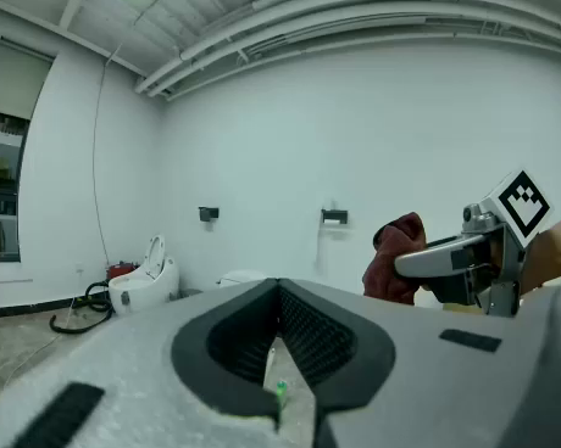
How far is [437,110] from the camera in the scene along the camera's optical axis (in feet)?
3.007

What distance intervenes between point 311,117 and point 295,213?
0.775m

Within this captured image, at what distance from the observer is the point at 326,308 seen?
81 mm

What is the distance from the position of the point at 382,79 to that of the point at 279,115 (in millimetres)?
883

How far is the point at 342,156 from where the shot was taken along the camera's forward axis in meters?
1.225

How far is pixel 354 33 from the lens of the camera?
988mm

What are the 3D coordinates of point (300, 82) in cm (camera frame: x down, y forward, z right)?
(-120.2, 127.9, 18.1)

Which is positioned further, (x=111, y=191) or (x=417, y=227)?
(x=111, y=191)

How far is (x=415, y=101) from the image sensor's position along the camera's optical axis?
0.970 metres

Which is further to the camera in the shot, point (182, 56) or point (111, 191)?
point (111, 191)

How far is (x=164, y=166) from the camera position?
202.1cm

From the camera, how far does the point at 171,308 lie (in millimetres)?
76

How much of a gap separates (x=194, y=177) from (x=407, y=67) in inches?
87.50

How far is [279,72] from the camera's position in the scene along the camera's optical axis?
1.341m

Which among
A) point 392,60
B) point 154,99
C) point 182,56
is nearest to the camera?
point 392,60

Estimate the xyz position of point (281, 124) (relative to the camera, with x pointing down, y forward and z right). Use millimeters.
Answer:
(-822, 1382, 8)

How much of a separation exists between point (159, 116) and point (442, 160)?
10.252 feet
